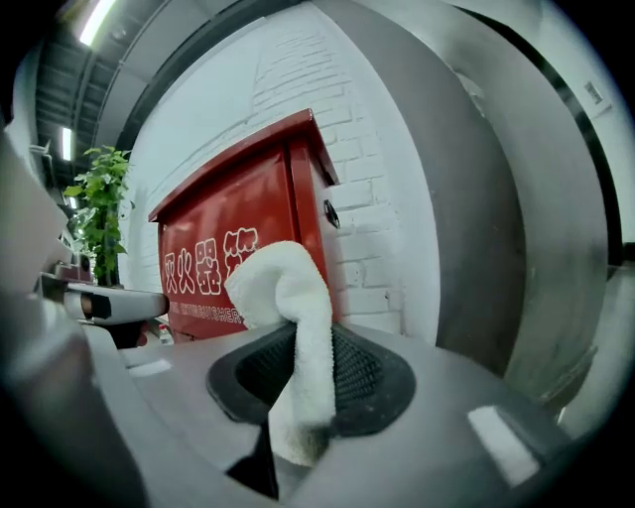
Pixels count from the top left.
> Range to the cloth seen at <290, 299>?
approx. 97 millimetres
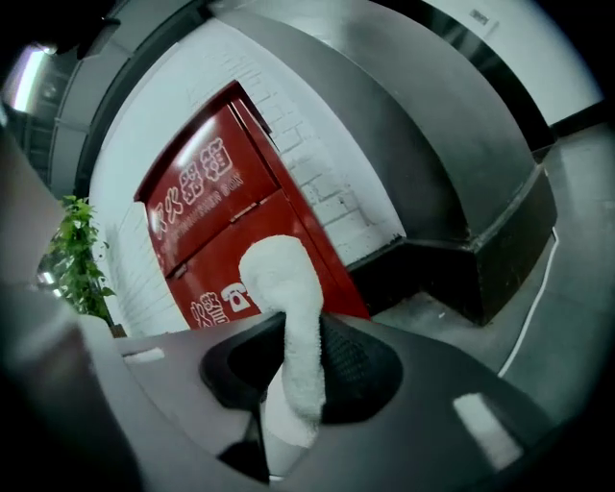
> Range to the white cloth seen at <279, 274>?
approx. 99 millimetres
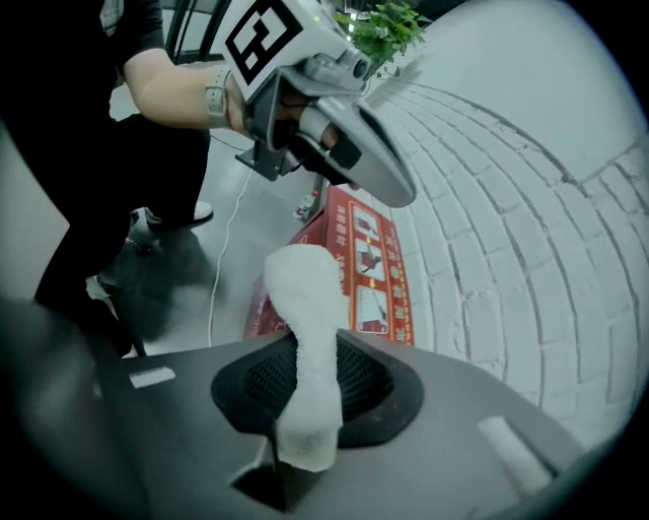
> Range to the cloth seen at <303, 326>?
approx. 94 millimetres
